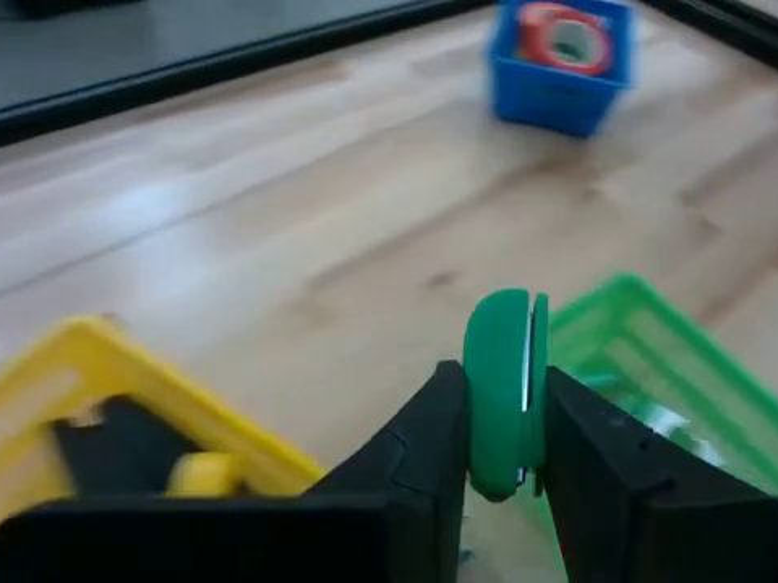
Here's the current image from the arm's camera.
Relative to the gripper, the blue basket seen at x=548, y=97 is on the right.
Counting only the direction the gripper points, the blue basket is ahead of the jaw tips by 38.0 centimeters.
According to the wrist camera, the blue basket sits relative to the claw's center line at 6.2 centimeters up.
